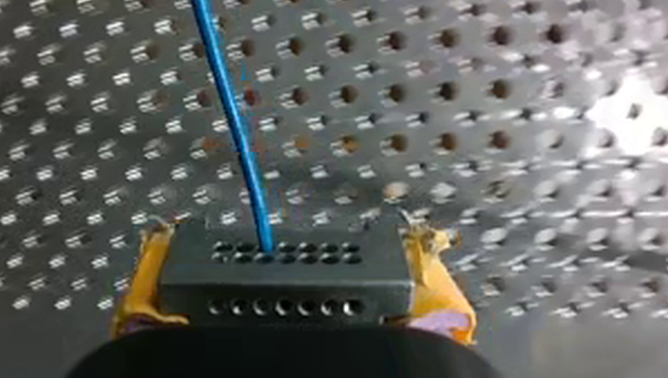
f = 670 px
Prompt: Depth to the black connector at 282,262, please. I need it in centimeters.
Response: 11.5 cm

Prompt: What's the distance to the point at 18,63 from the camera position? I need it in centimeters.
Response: 27.7 cm

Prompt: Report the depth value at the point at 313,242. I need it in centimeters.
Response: 12.1 cm

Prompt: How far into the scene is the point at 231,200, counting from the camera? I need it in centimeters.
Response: 28.4 cm

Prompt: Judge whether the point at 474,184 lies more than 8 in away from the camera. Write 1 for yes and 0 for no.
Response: 1

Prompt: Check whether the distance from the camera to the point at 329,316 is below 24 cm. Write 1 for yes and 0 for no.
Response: 1

